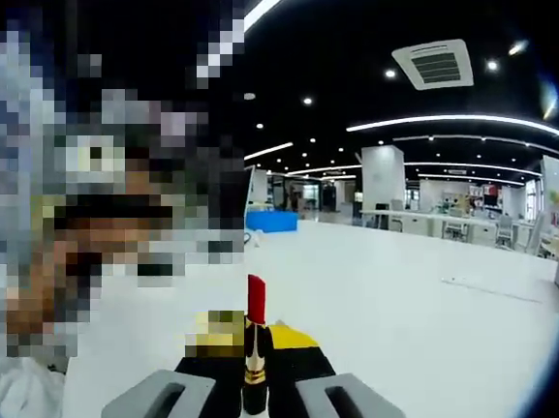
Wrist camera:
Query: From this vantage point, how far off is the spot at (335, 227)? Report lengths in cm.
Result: 109.3 cm
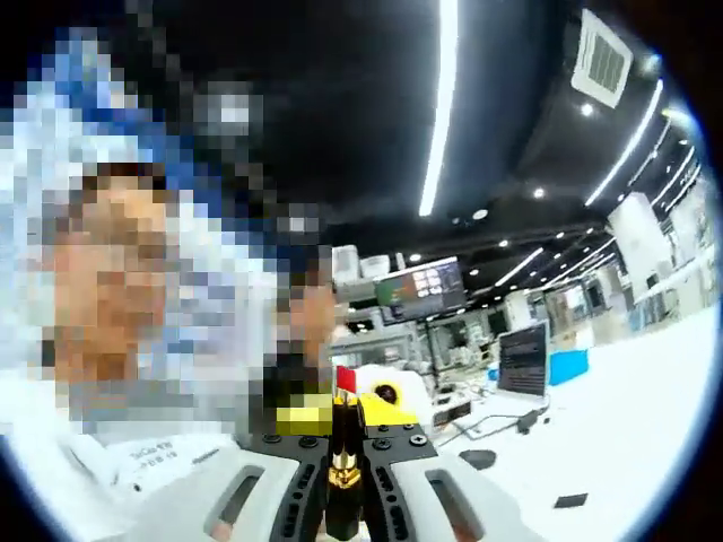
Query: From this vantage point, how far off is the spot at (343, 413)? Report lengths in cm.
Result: 9.0 cm
